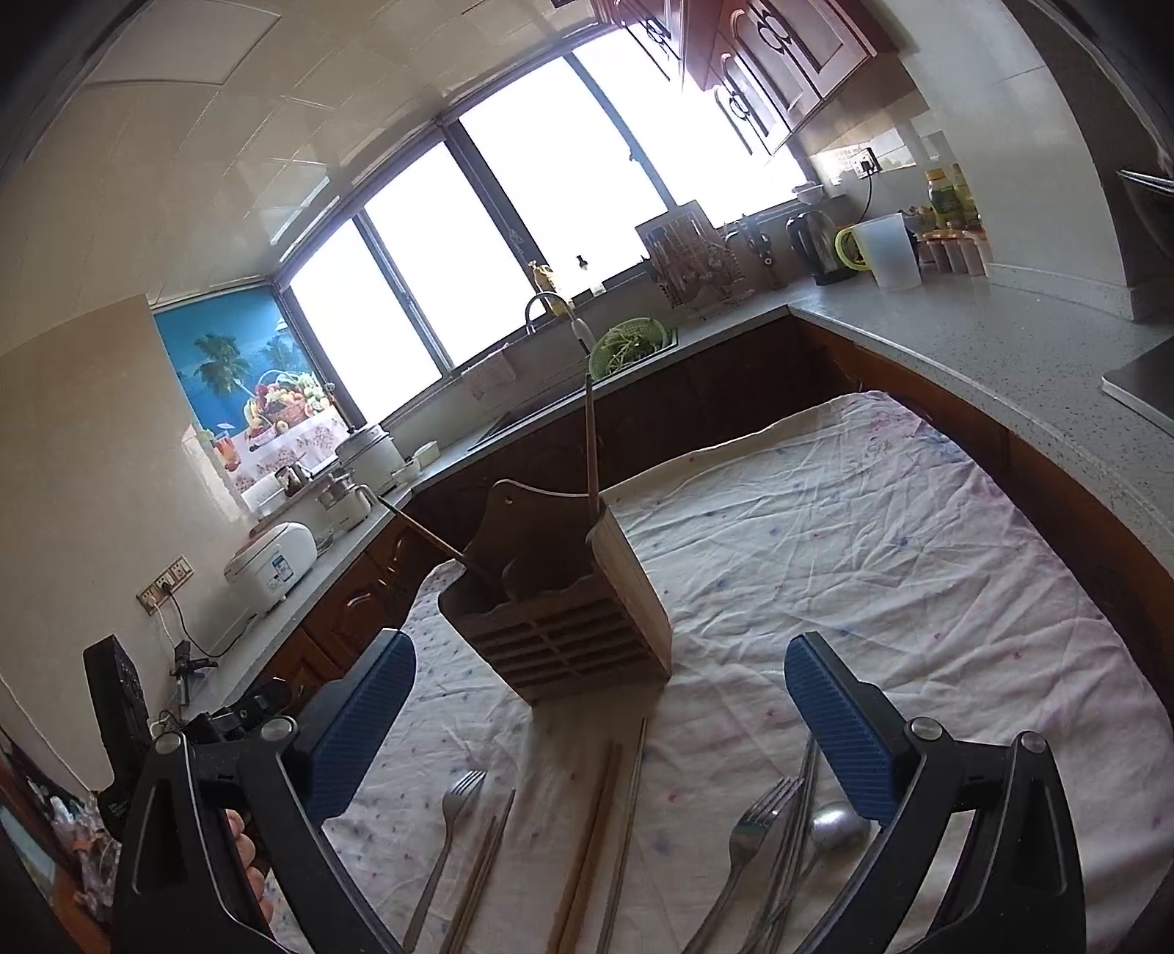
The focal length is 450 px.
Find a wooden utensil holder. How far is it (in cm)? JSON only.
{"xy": [572, 617], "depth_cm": 32.8}
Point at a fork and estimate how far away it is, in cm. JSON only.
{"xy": [462, 789], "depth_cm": 31.9}
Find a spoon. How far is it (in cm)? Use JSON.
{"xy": [833, 829], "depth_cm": 17.2}
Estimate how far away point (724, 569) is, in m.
0.42
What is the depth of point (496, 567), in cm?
38.8
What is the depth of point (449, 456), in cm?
173.4
